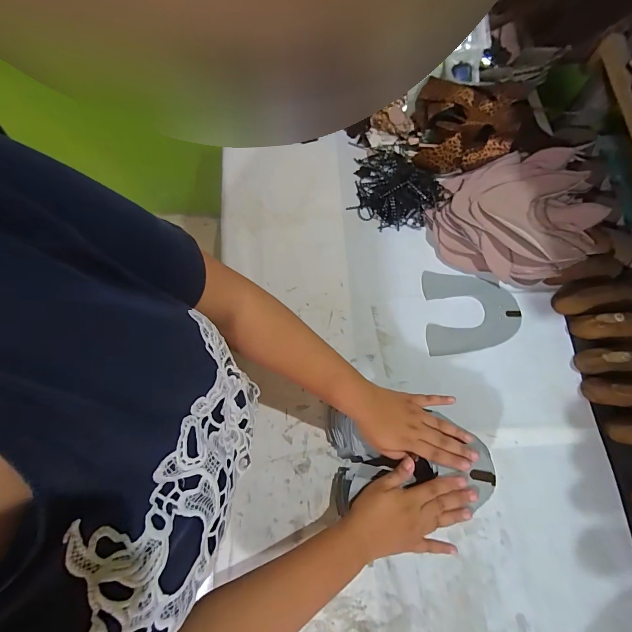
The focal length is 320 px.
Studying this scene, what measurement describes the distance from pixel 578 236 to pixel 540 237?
60 mm

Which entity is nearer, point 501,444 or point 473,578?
point 473,578

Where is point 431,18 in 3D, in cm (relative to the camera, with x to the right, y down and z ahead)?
(20.6, -53.3, 56.7)

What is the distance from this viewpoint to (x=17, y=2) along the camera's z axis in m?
0.58

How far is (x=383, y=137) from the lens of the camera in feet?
2.13

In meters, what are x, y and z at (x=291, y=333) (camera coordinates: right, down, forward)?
(-0.027, 0.020, 0.358)

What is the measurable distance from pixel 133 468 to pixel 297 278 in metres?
0.41

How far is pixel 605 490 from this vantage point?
18.05 inches

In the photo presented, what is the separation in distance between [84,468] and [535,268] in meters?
0.63

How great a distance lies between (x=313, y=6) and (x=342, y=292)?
452mm

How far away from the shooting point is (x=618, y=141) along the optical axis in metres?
0.86

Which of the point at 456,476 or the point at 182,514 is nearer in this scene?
the point at 182,514

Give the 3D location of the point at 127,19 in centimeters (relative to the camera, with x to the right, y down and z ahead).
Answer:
(-35.0, -54.9, 58.7)

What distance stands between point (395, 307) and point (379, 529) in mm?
320

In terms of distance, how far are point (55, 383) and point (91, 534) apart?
8.0 centimetres

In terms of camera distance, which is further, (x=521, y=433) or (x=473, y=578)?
(x=521, y=433)

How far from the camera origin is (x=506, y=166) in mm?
583

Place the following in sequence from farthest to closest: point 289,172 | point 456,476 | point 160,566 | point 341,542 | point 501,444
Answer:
point 289,172 > point 501,444 > point 456,476 > point 341,542 > point 160,566

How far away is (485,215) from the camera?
1.783 feet

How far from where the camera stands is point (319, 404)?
0.49m

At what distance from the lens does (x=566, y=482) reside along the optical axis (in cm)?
46.4

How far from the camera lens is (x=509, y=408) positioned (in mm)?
490

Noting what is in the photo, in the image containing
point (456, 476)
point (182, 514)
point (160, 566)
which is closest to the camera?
point (160, 566)
